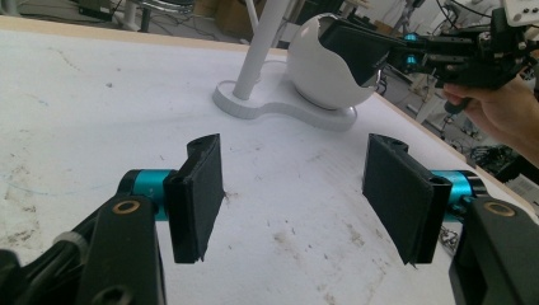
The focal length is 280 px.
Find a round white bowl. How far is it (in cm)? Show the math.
Pixel: (318, 81)
Endpoints: (300, 27), (350, 107)
Size in pixels = sqrt((350 - 300)**2 + (107 - 27)**2) = 94 px
Real size ~ 12.3 cm
Depth = focal length * real size / size in pixels = 280 * 12.3 / 94 = 36.6 cm
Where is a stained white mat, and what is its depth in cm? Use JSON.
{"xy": [95, 95], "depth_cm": 23.7}
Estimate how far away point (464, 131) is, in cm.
327.6
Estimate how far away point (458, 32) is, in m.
0.333
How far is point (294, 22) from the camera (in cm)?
243.0
